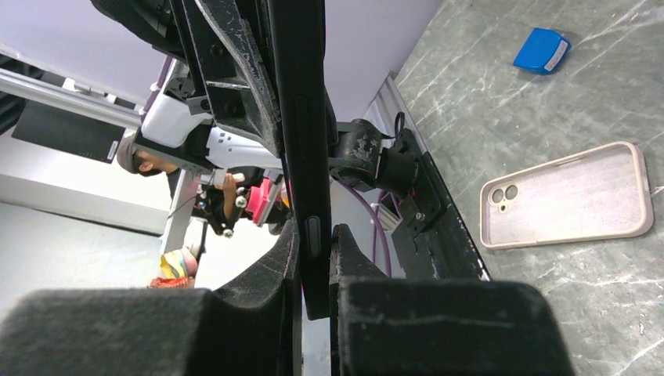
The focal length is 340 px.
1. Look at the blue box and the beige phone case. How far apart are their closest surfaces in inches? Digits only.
3.9
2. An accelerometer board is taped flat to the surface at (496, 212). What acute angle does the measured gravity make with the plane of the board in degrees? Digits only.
87
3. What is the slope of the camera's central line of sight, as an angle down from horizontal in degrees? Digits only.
21
